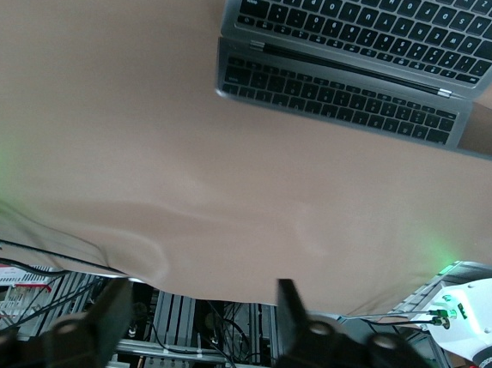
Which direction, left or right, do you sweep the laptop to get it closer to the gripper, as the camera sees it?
Left
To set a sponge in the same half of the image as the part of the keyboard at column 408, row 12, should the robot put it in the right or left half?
Right
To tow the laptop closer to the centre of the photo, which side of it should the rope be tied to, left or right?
Left
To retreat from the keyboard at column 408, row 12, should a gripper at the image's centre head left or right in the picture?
Left
